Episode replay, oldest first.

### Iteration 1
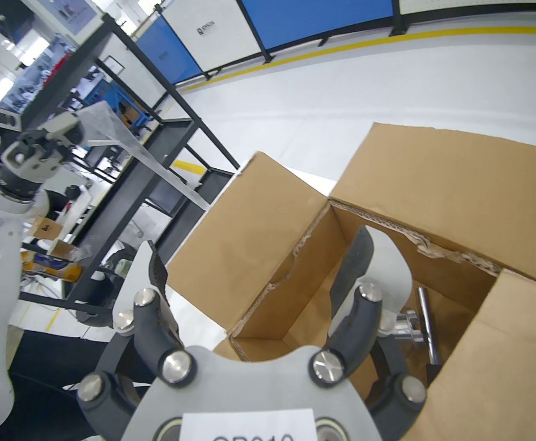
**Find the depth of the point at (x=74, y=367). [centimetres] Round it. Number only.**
61

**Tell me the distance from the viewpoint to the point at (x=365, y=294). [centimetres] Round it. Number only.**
7


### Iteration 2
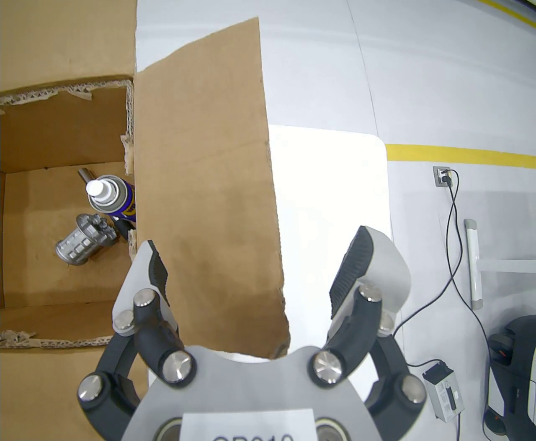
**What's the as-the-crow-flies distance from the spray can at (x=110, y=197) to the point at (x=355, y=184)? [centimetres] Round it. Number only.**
37

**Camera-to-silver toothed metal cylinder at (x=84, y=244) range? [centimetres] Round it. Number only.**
26


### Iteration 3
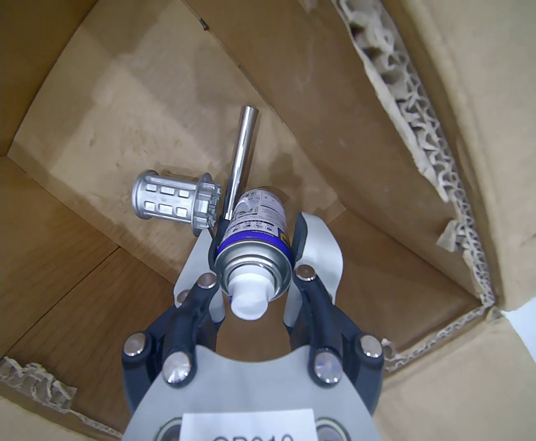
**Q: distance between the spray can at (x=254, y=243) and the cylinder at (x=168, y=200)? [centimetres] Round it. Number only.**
11

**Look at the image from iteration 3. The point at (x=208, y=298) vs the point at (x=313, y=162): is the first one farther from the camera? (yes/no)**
no

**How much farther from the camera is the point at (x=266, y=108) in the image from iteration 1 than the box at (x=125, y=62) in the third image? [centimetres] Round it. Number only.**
184

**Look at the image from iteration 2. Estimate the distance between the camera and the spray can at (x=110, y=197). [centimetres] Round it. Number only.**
20

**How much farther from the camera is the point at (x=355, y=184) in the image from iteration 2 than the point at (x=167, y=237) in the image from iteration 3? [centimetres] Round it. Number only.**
15

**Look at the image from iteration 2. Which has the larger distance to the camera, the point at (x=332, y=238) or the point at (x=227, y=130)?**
point at (x=332, y=238)

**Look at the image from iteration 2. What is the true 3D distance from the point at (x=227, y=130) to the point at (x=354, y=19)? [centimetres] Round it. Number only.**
166

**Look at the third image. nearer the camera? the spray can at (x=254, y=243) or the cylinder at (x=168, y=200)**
spray can

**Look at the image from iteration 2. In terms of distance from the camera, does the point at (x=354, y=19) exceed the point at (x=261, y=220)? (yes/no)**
yes

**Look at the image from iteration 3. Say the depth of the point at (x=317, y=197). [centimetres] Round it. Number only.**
22

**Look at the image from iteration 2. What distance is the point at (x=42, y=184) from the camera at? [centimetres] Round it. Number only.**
29

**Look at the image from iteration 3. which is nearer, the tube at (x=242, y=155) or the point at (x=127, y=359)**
point at (x=127, y=359)

